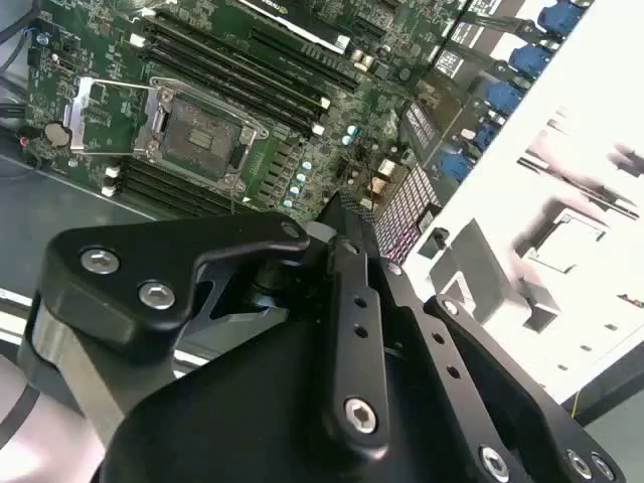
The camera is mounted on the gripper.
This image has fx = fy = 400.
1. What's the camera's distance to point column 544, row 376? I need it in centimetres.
51.1 cm.
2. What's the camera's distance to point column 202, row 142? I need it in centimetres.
34.3 cm.
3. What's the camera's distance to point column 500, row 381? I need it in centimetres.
10.0 cm.
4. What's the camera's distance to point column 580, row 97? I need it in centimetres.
32.6 cm.
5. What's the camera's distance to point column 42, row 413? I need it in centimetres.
38.4 cm.
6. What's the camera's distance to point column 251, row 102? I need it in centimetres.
32.4 cm.
